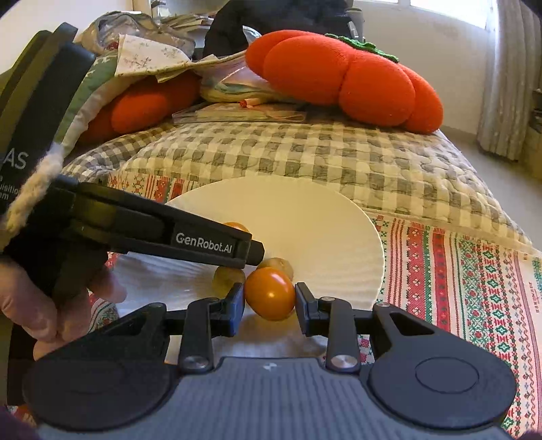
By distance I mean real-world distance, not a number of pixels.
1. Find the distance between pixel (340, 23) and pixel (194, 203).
The distance is about 90 centimeters.
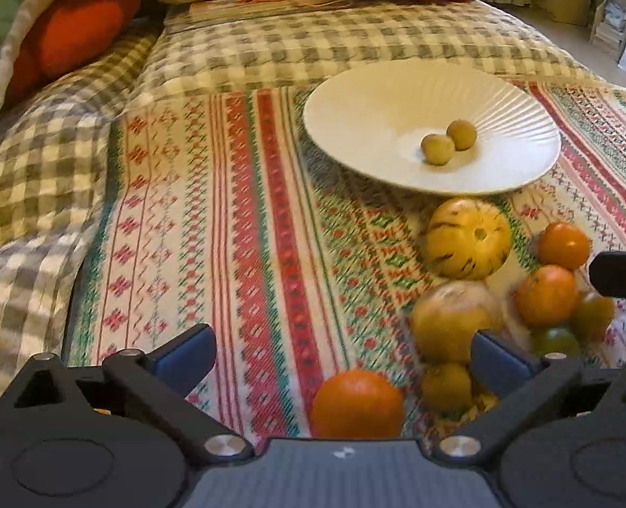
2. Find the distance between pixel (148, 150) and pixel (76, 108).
The distance is about 9 centimeters.
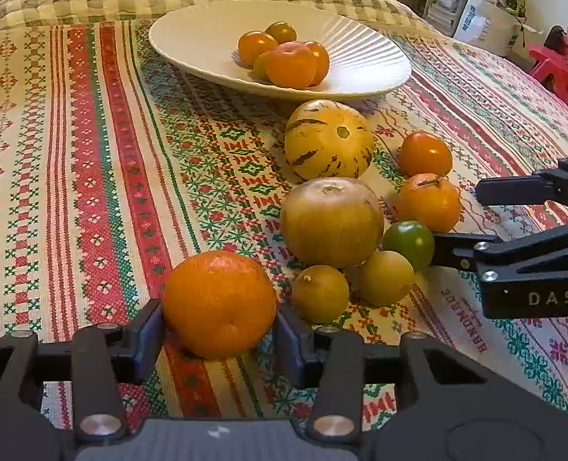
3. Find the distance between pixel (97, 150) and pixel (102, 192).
The distance is about 4 centimeters.
